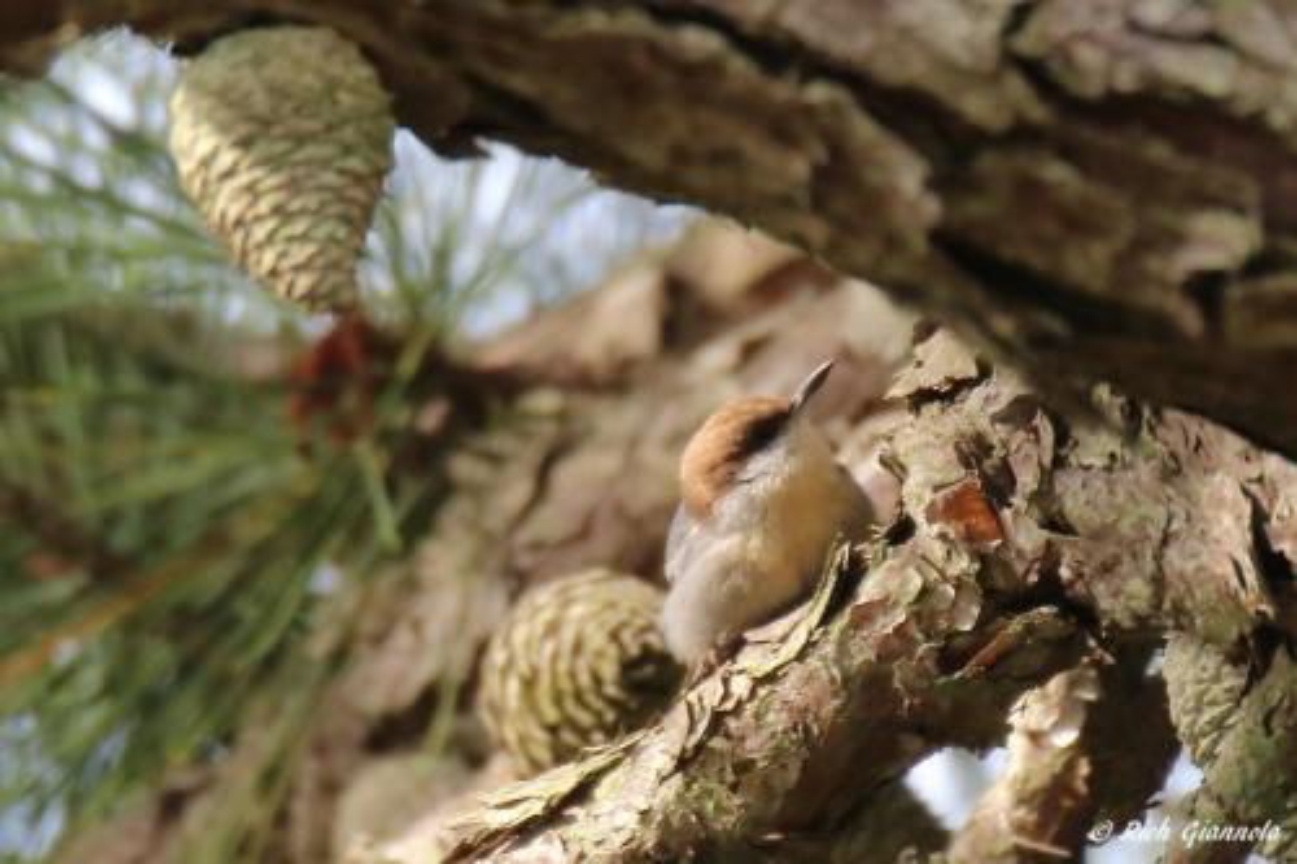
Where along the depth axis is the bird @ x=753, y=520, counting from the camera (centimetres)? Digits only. 81
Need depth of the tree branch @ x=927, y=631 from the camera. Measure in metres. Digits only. 0.65
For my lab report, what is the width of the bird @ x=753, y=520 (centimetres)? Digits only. 4
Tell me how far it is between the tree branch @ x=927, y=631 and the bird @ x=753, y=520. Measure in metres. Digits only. 0.17
